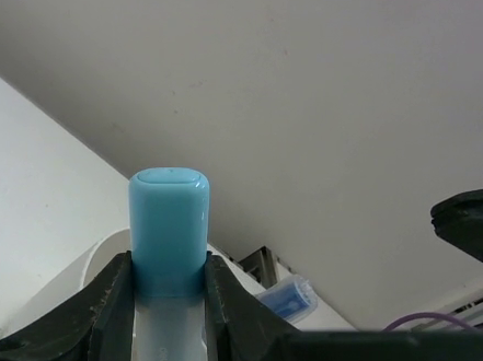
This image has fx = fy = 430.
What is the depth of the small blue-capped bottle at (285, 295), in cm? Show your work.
Physical size ≈ 2.0 cm
Edge pixels: (278, 282), (300, 319)
Size in pixels = √((300 − 278)² + (319 − 282)²) = 43 px
Depth = focal length × physical size ÷ size in pixels = 430 × 2.0 ÷ 43 = 20.0 cm
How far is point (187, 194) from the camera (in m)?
0.12
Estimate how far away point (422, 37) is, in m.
0.44
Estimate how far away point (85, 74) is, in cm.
46.9
